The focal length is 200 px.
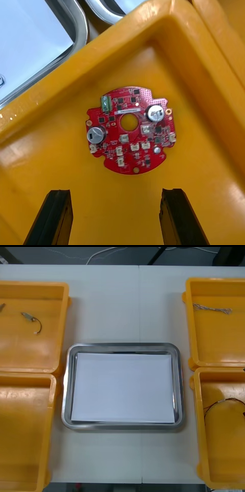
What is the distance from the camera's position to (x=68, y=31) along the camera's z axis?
0.642ft

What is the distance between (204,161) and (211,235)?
92mm

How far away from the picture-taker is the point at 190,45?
14.3 centimetres

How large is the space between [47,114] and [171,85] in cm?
13.8

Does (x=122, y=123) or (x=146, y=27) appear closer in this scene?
(x=146, y=27)

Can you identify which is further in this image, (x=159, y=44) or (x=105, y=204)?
(x=105, y=204)

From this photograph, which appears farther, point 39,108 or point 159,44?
point 159,44

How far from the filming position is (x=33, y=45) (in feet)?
0.659

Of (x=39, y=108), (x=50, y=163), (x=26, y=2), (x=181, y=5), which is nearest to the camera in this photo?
(x=181, y=5)

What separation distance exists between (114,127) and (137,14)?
114 mm

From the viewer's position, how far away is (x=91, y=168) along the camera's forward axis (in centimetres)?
23.3

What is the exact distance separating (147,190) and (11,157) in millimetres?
161

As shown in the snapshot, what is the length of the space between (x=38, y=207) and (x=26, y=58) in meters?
0.173

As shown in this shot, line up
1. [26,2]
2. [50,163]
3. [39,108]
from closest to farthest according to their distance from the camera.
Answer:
[39,108]
[26,2]
[50,163]

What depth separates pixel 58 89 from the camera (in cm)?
14.8

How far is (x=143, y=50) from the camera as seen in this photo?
7.99 inches

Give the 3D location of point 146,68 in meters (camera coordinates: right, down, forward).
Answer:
(0.025, -0.057, 0.207)

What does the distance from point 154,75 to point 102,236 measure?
0.653ft

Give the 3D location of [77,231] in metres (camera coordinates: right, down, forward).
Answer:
(-0.054, 0.130, 0.252)

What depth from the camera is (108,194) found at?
240 millimetres

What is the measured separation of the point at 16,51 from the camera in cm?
20.2

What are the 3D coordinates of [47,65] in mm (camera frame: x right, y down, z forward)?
(-80, -60, 205)

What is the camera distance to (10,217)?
249mm
